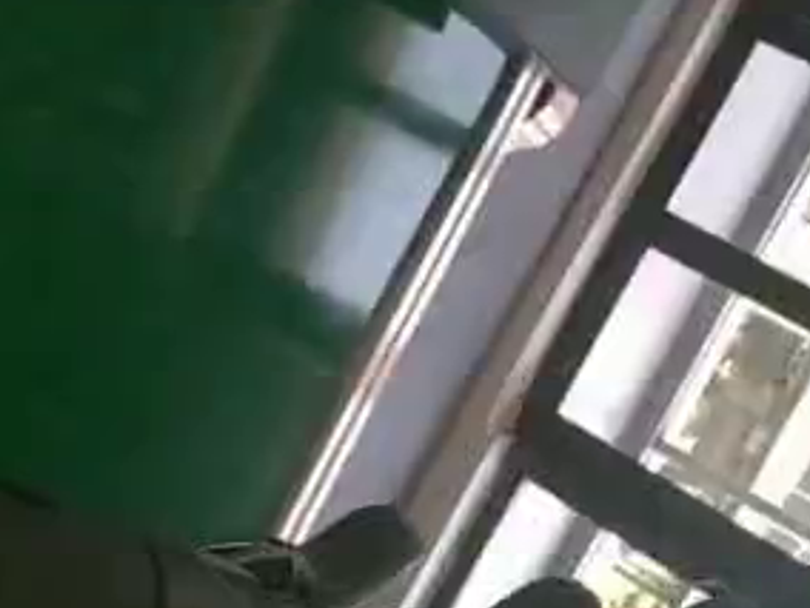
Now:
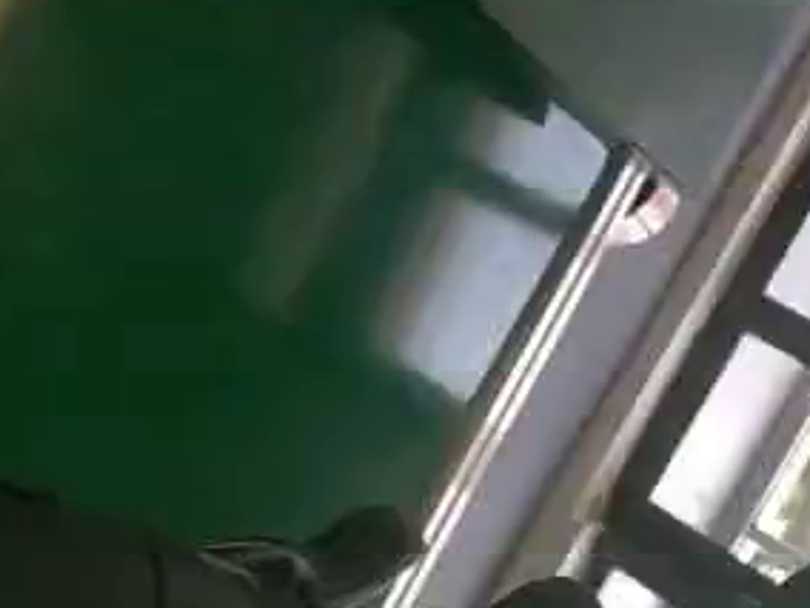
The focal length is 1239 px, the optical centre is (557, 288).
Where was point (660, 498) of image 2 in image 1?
[568, 411]
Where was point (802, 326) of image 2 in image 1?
[706, 241]
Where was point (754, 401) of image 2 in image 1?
[658, 316]
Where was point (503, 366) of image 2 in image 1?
[402, 280]
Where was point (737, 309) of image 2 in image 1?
[641, 224]
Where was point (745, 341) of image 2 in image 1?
[650, 256]
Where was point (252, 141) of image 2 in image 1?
[148, 52]
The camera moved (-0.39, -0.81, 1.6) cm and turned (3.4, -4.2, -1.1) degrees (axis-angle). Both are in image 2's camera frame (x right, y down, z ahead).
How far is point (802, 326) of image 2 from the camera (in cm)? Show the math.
Same point in image 1: (706, 241)
Lens distortion: small
Without the rotation = (706, 241) rotated by (-3.4, 4.2, 1.1) degrees = (799, 318)
Parallax in y = 318 - 326 = -8 px, too small to triangulate
Estimated depth ≈ 281.6 cm
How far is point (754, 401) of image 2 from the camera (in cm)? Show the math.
Same point in image 1: (658, 316)
Lens distortion: small
Without the rotation = (658, 316) rotated by (-3.4, 4.2, 1.1) degrees = (749, 393)
Parallax in y = 393 - 401 = -8 px, too small to triangulate
Estimated depth ≈ 289.6 cm
